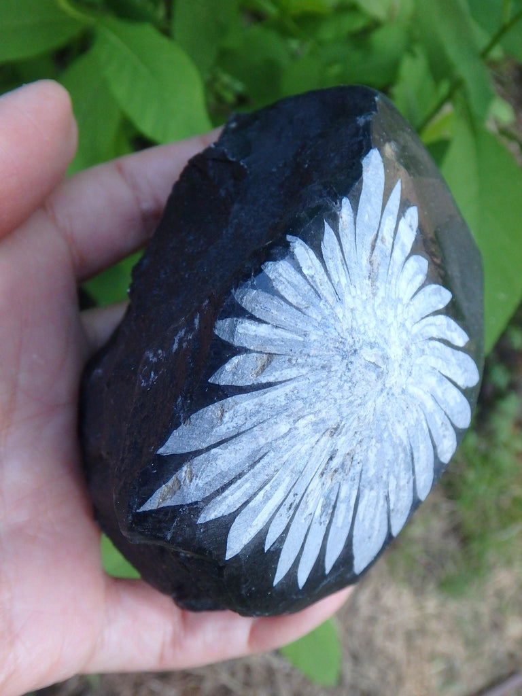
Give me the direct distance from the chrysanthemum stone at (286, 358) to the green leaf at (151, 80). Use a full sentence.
The chrysanthemum stone at (286, 358) and the green leaf at (151, 80) sit about 10.2 cm from each other.
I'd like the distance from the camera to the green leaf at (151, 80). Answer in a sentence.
The camera's distance to the green leaf at (151, 80) comes out to 29.0 cm.
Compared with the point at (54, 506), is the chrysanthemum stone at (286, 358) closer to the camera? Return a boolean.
True
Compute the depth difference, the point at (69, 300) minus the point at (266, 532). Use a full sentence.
Relative to the point at (266, 532), the point at (69, 300) is further back by 6.2 cm.
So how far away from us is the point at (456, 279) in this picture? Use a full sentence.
The distance from the camera to the point at (456, 279) is 26.1 cm.
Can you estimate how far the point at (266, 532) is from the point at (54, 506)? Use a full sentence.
As the crow flies, the point at (54, 506) to the point at (266, 532) is 7.4 cm.
